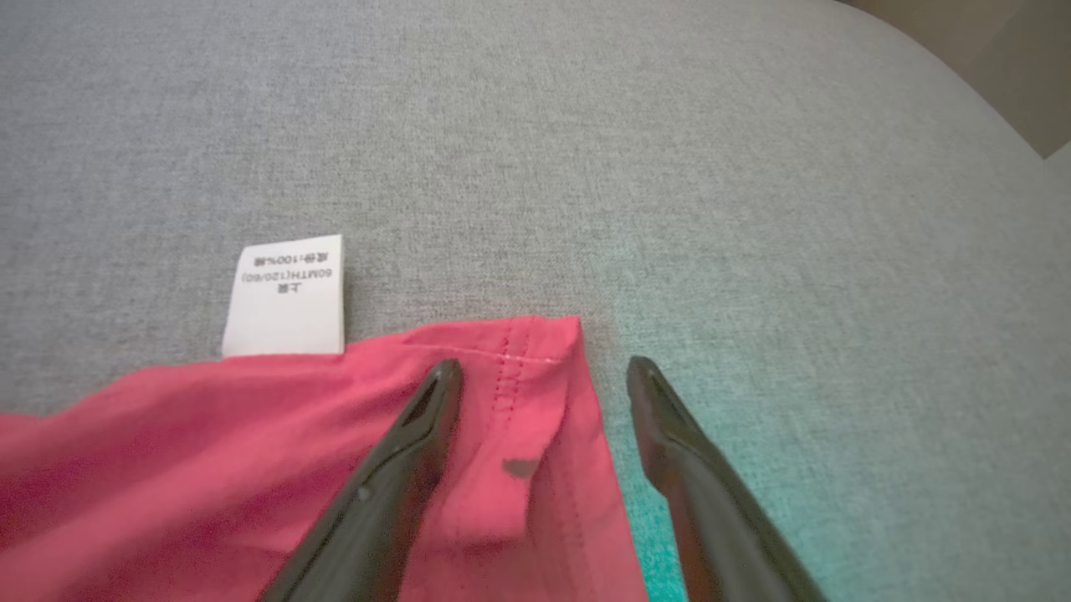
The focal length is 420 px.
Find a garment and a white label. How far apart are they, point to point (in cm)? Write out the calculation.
Garment: at (169, 483), depth: about 8.2 cm
White label: at (284, 316), depth: about 10.2 cm
Offset in the image plane: about 3.6 cm
Depth offset = 10.2 - 8.2 = 2.0 cm
Total distance = sqrt(offset in the image plane^2 + depth offset^2) = sqrt(3.6^2 + 2.0^2) = 4.1 cm
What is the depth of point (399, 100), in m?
0.147
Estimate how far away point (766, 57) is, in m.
0.201
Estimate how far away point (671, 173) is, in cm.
14.7
